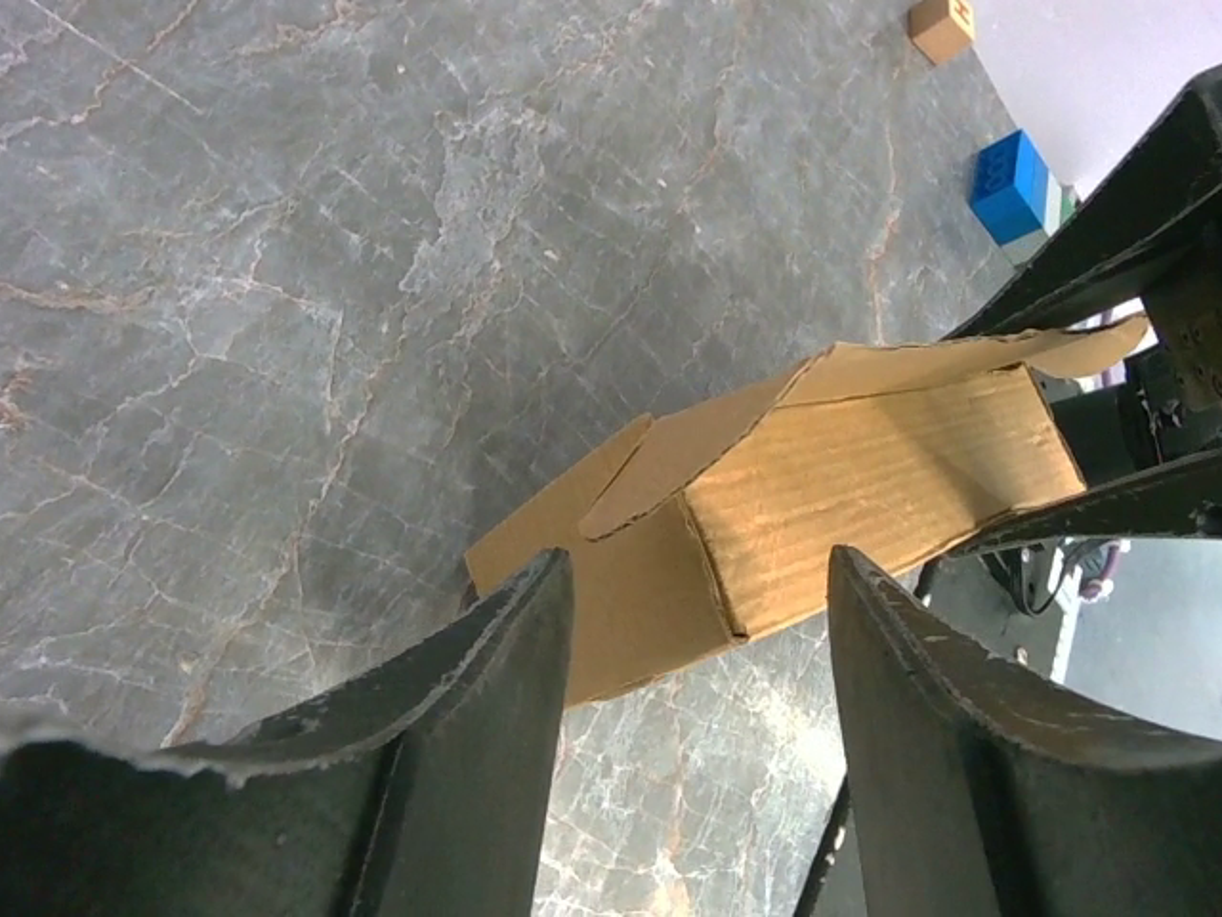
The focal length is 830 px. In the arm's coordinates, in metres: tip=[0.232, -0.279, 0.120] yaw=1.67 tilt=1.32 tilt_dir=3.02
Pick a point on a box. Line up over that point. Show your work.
Box: pixel (883, 447)
Going straight down, the gripper lands at: (438, 638)
Gap right in the image ≈ 0.075 m
Gap up in the image ≈ 0.045 m
Image right, in the arm's axes = (cos(yaw), sin(yaw)) = (cos(1.67), sin(1.67)) = (-0.099, 0.995)
Image up, in the arm's axes = (-sin(yaw), cos(yaw)) = (-0.995, -0.099)
Move = gap right × image right + gap up × image up = 0.075 × (-0.099, 0.995) + 0.045 × (-0.995, -0.099) = (-0.052, 0.070) m
New position = tip + move = (0.232, -0.279) + (-0.052, 0.070) = (0.180, -0.209) m
Length of the move = √((-0.052)² + 0.070²) = 0.087 m
Lined up before moving (within 0.02 m)? 0.087 ≥ 0.02, so no
